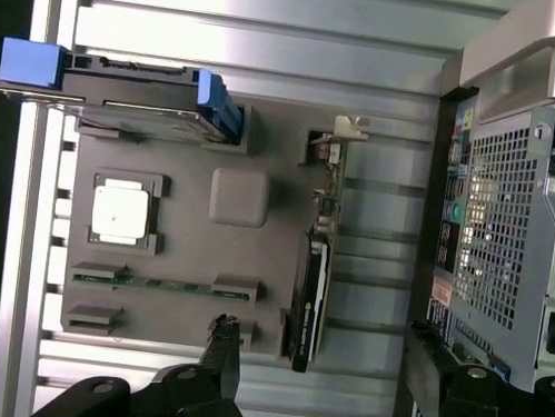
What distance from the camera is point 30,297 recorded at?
1.237ft

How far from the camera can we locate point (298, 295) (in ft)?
1.01

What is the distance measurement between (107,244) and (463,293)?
0.27 metres

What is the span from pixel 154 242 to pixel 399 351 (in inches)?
8.85

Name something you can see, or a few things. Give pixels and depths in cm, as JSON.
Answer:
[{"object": "hard drive", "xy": [139, 105], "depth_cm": 21.1}]

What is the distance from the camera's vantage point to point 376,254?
36.8cm

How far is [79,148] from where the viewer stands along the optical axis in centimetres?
36.2

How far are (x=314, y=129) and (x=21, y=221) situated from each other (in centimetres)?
25.3

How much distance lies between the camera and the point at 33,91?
21.2 centimetres

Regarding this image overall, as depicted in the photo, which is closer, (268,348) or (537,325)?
(537,325)

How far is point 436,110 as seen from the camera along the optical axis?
14.15 inches

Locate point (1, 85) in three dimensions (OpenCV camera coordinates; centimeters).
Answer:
(-13.1, -5.9, 21.4)

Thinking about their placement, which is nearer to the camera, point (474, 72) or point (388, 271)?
point (474, 72)

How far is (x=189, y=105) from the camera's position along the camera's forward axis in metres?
0.21

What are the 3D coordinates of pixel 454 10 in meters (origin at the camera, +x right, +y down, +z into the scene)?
(0.149, -0.167, 0.355)

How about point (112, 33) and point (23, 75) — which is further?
point (112, 33)

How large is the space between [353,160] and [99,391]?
29.9 centimetres

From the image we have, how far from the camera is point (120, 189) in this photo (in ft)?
1.15
